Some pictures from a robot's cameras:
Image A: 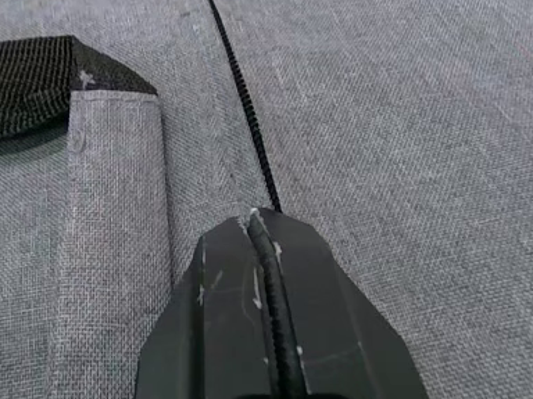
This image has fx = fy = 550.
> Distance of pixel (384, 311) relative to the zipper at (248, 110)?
5.1 cm
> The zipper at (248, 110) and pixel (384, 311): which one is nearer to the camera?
pixel (384, 311)
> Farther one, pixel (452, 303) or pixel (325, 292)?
pixel (452, 303)
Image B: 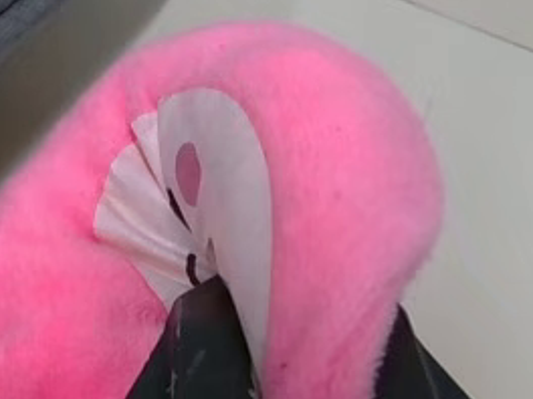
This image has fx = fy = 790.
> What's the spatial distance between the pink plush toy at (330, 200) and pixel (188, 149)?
3.2 cm
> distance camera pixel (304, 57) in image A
13.2 cm
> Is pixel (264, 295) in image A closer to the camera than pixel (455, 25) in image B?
yes
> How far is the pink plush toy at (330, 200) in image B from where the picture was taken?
6.8 cm
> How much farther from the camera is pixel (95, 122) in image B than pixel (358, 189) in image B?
4.8 cm
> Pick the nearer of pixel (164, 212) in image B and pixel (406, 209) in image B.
pixel (406, 209) in image B
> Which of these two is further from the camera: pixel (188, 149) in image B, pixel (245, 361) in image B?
pixel (188, 149) in image B
